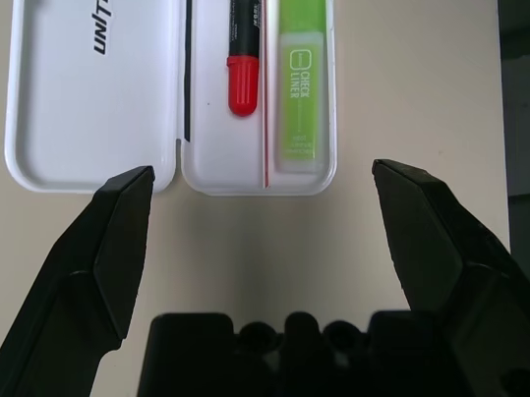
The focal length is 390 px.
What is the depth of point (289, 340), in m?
0.06
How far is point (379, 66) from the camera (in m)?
0.22
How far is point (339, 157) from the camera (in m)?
0.21
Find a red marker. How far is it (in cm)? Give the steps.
Pixel: (244, 62)
Edges: (230, 20), (260, 21)
Size in pixels = √((260 − 230)² + (21 − 20)²) = 30 px
Physical size ≈ 1.8 cm
Depth = focal length × physical size ÷ size in pixels = 390 × 1.8 ÷ 30 = 23.4 cm
